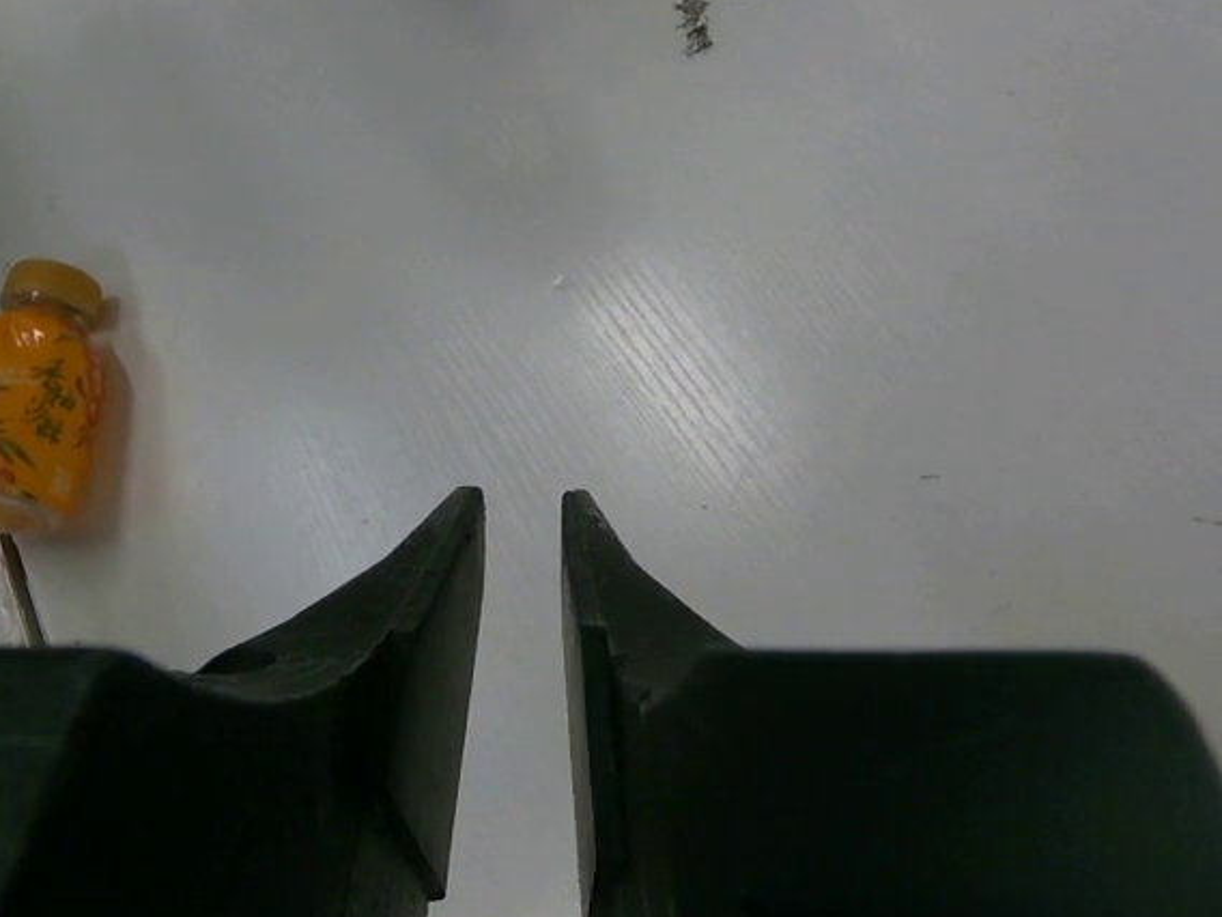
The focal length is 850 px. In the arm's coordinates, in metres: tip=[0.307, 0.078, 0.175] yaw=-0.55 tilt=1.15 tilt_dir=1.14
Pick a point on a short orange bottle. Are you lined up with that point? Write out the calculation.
Short orange bottle: at (1, 448)
Spot straight below the gripper: (661, 570)
Gap right in the image ≈ -0.255 m
Gap up in the image ≈ 0.048 m
Image right, in the arm's axes = (cos(yaw), sin(yaw)) = (cos(-0.55), sin(-0.55)) = (0.853, -0.523)
Image up, in the arm's axes = (-sin(yaw), cos(yaw)) = (0.523, 0.853)
Move = gap right × image right + gap up × image up = -0.255 × (0.853, -0.523) + 0.048 × (0.523, 0.853) = (-0.192, 0.174) m
Goal = tip + move = (0.307, 0.078) + (-0.192, 0.174) = (0.115, 0.252) m
Distance to move = √((-0.192)² + 0.174²) = 0.259 m
Lined up (within 0.02 m)? 0.259 ≥ 0.02, so no
